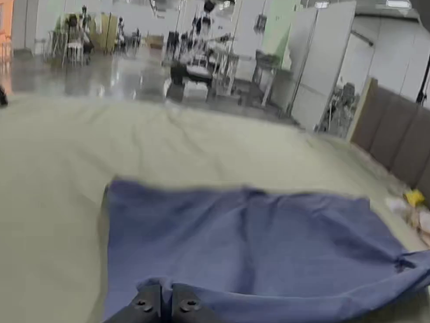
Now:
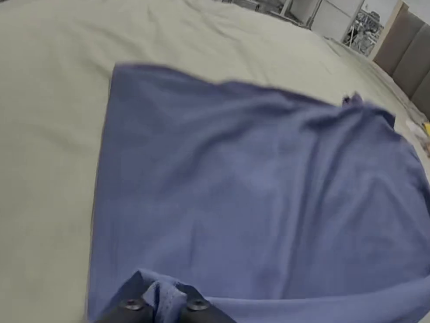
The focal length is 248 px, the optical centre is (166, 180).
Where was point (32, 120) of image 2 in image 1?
[27, 253]
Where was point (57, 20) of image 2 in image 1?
[50, 140]
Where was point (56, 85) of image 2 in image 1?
[48, 218]
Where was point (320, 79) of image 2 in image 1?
[295, 184]
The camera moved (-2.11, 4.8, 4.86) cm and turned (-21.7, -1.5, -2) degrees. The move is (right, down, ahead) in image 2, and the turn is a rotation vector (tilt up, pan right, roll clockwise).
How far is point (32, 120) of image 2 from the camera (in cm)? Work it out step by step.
Match in image 1: (27, 253)
Lens distortion: too large to triangulate
Estimated depth ~ 26.1 cm
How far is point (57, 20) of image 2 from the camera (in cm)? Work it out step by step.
Match in image 1: (50, 140)
Lens distortion: too large to triangulate
Estimated depth ~ 45.4 cm
